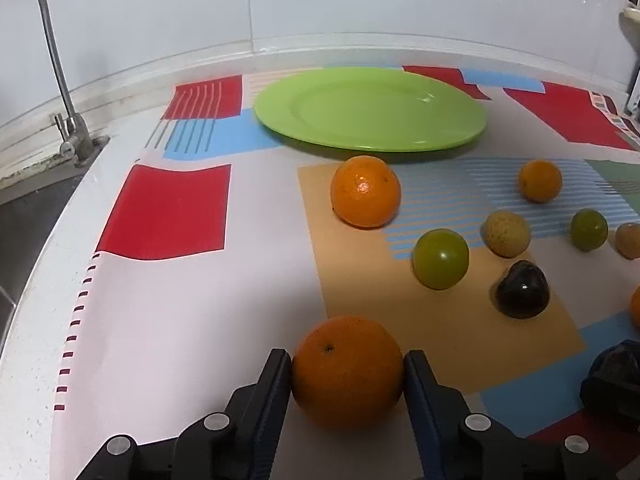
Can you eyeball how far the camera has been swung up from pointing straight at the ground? 46 deg
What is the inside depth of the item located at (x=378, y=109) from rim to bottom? 15 millimeters
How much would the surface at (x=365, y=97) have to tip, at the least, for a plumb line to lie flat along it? 86 deg
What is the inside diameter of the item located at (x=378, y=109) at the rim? 192 millimeters
